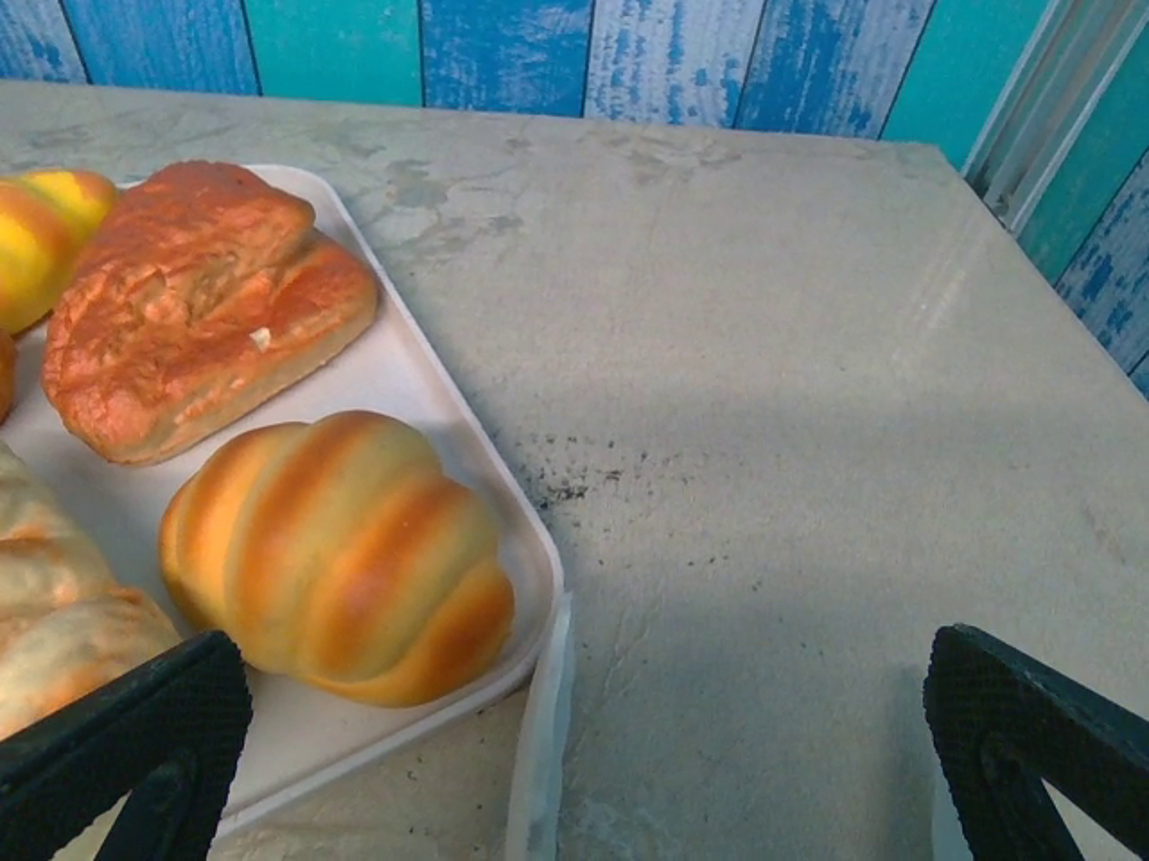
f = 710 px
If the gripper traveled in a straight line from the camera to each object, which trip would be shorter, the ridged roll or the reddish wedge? the ridged roll
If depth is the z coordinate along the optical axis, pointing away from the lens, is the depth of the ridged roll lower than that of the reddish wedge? yes
